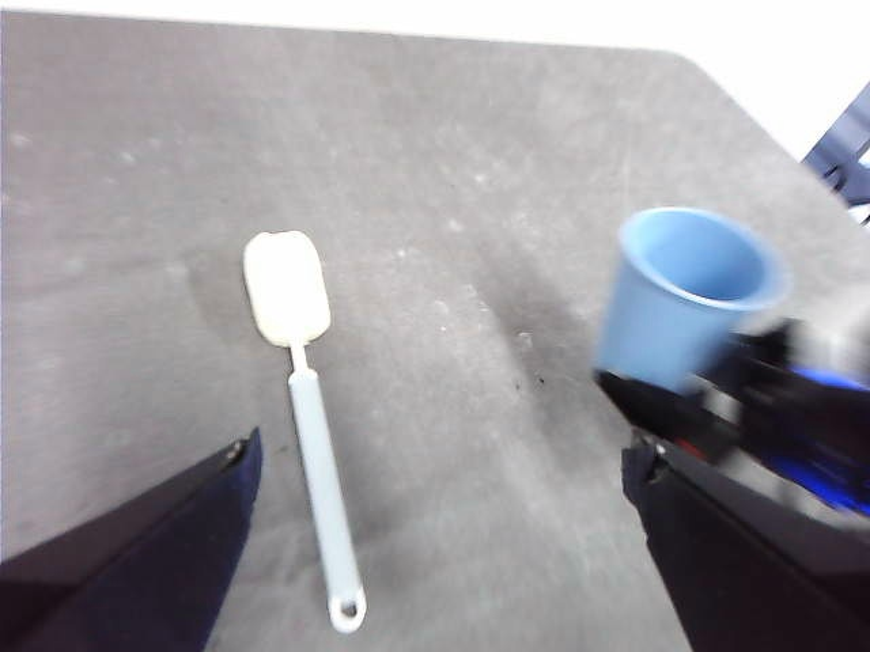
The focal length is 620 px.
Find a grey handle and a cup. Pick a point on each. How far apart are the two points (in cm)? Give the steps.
Grey handle: at (345, 594), depth: about 35.5 cm
Cup: at (696, 272), depth: about 39.8 cm
Difference across the image: about 28.9 cm
Depth difference = 39.8 - 35.5 = 4.3 cm
Total distance = sqrt(difference across the image^2 + depth difference^2) = sqrt(28.9^2 + 4.3^2) = 29.2 cm
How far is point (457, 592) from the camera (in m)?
0.384
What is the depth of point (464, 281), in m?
0.559
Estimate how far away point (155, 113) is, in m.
0.576
